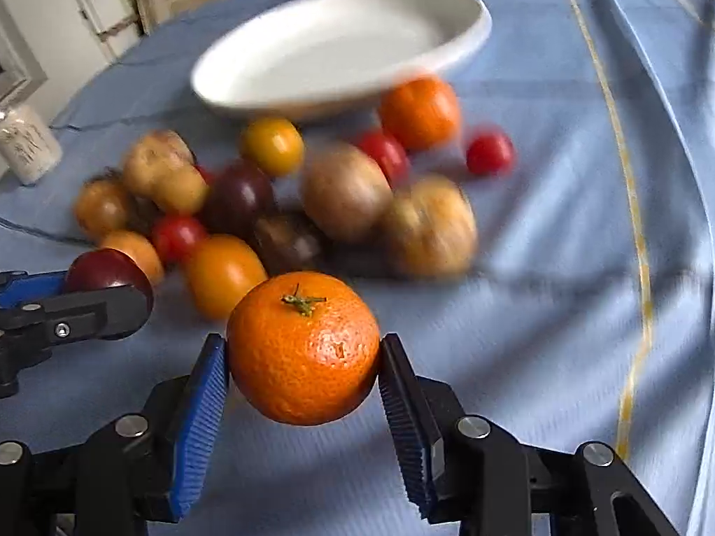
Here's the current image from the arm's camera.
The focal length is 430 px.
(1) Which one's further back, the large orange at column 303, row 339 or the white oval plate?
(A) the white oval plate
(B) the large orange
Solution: A
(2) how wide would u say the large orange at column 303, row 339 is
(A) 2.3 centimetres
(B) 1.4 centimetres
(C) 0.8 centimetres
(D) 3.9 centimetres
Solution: D
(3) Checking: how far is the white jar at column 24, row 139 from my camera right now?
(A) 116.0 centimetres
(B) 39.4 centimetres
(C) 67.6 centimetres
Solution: B
